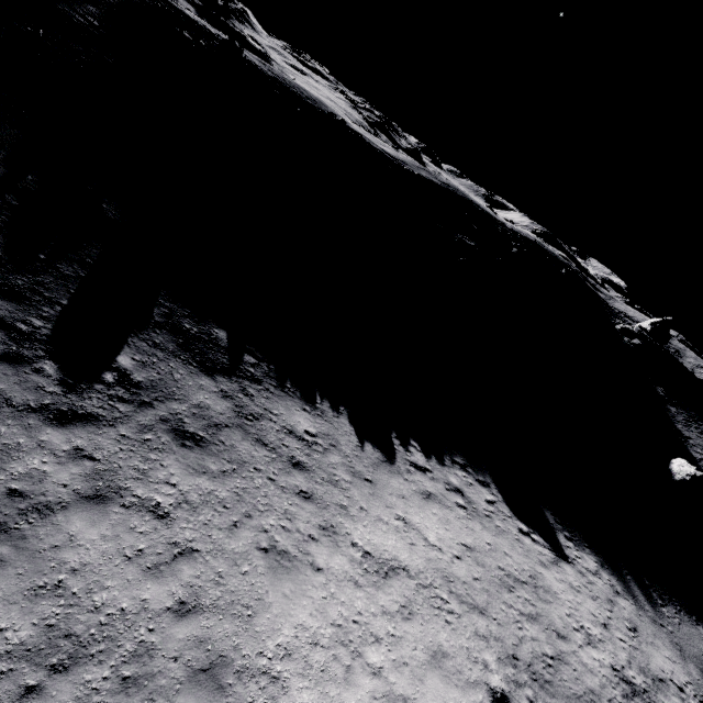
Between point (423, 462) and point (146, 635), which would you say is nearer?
point (146, 635)

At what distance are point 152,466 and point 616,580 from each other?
21.4m

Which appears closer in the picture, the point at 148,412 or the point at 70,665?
the point at 70,665

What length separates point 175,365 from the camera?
1111cm

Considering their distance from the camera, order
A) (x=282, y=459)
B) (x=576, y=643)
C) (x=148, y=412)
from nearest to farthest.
(x=148, y=412) → (x=282, y=459) → (x=576, y=643)

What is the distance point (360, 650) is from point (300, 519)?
3.31 m

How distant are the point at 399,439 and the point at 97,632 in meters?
11.1

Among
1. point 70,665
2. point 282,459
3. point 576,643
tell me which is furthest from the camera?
point 576,643

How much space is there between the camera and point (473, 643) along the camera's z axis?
10047mm

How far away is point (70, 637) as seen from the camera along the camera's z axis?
603cm

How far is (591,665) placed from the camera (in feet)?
39.3

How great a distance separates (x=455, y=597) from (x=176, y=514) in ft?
28.3

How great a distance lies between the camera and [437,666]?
8984 millimetres

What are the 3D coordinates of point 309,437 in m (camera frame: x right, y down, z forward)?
(-1.48, 3.01, 12.27)

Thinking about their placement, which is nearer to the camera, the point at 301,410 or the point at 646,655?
the point at 301,410

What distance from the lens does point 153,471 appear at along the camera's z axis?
28.4ft

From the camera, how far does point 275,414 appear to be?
39.7 ft

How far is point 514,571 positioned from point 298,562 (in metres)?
9.04

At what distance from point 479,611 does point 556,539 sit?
313 inches

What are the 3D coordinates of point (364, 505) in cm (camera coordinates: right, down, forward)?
(42, 509, 1159)

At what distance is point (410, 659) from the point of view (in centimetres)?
877

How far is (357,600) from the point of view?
920 centimetres

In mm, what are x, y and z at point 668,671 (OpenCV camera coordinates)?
(12904, 13038, 14312)
